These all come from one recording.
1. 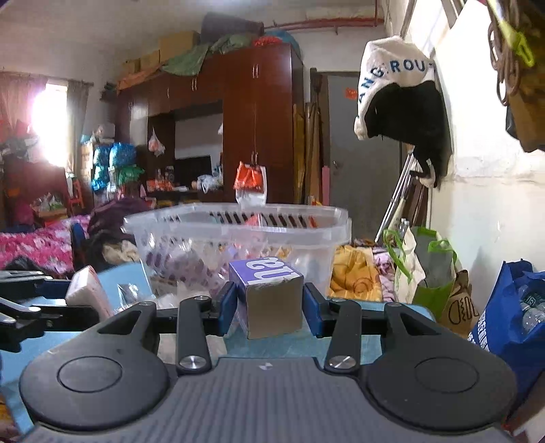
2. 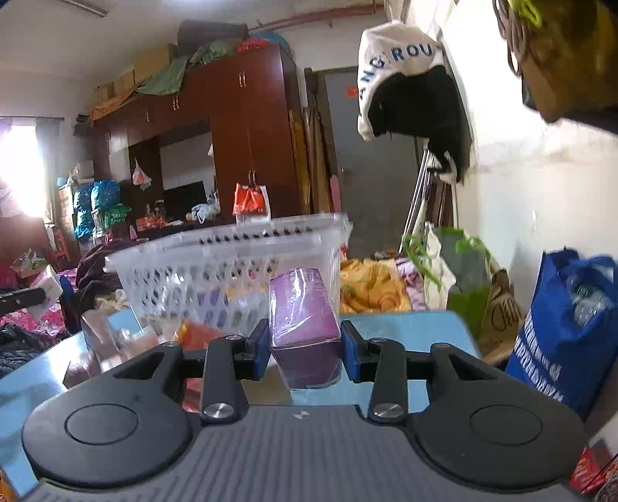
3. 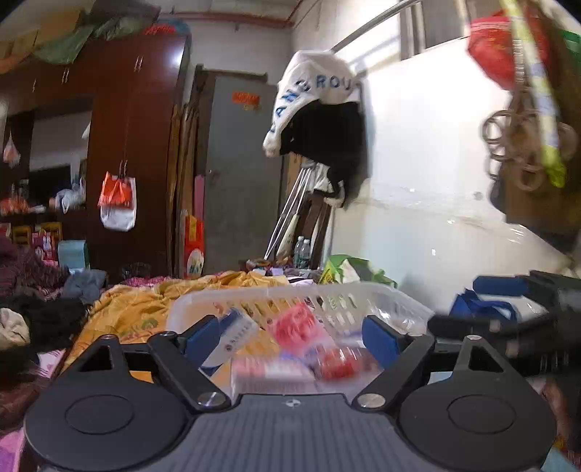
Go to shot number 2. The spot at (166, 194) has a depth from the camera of 3.06 m.
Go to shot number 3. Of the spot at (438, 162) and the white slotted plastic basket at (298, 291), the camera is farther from the spot at (438, 162).
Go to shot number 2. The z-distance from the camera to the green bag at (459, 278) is 0.65 m.
